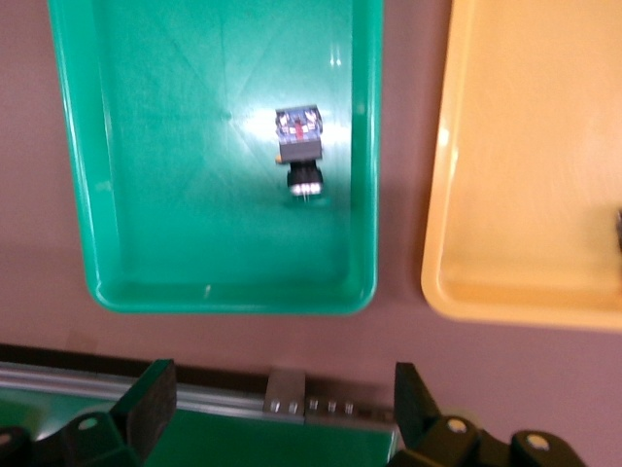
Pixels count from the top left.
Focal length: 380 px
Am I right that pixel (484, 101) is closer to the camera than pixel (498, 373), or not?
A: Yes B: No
A
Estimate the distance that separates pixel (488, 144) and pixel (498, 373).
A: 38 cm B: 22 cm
B
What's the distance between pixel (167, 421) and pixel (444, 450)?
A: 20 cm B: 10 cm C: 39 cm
B
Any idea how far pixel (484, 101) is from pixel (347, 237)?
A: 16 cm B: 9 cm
A
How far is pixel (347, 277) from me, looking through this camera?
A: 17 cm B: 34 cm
B
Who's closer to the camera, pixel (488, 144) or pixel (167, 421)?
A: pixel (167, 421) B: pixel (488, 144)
A
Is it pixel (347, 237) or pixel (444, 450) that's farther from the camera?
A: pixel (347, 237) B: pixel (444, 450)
A
